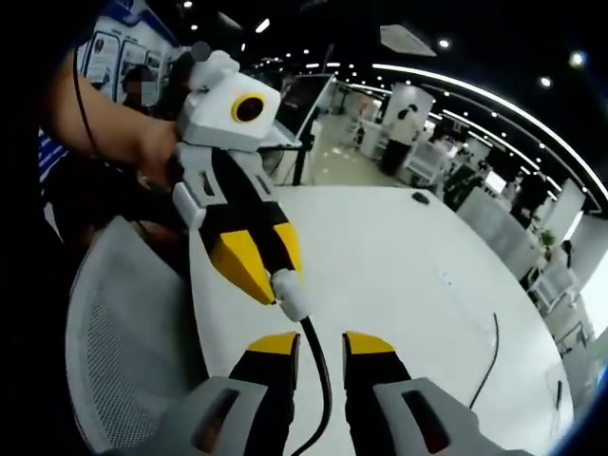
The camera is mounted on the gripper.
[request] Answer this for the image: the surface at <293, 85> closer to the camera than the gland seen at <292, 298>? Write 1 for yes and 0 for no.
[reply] 0
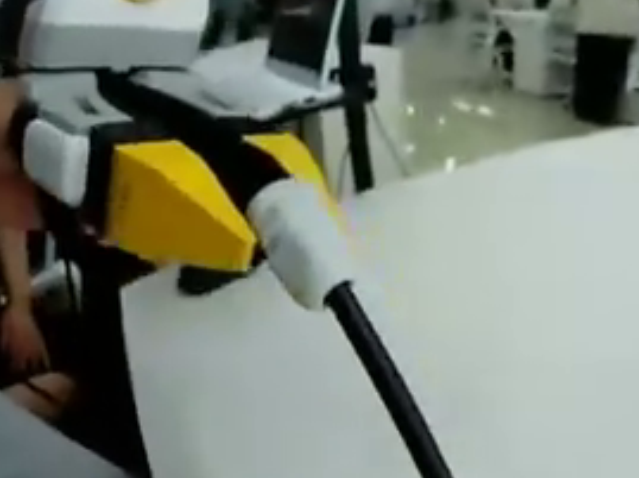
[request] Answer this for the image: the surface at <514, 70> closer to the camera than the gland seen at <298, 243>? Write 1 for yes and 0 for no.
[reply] 0
